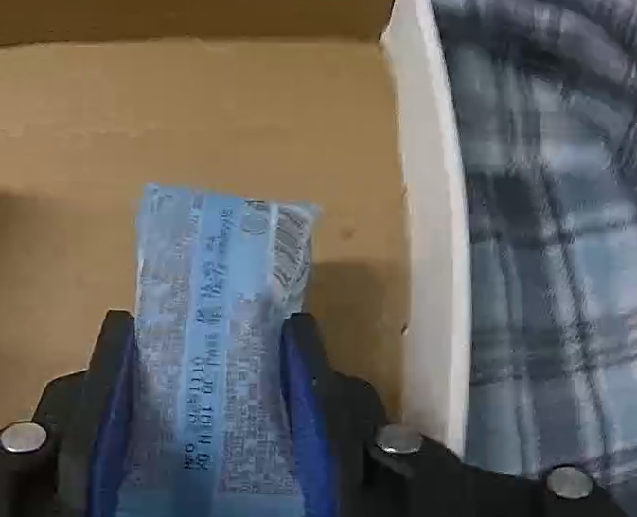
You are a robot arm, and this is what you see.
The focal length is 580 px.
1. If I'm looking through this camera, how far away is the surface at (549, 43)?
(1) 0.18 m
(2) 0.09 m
(1)
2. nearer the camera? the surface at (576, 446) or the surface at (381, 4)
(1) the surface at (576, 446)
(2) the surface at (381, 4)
(1)
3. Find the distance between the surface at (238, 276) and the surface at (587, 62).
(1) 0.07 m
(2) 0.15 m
(2)
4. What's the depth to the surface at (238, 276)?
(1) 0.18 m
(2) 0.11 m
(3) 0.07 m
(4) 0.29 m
(2)
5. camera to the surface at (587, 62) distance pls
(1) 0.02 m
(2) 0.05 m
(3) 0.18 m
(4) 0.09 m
(3)
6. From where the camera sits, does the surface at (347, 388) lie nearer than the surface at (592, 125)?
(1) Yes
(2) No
(1)
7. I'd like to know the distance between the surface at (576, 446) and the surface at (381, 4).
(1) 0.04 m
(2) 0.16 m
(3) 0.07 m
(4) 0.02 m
(2)
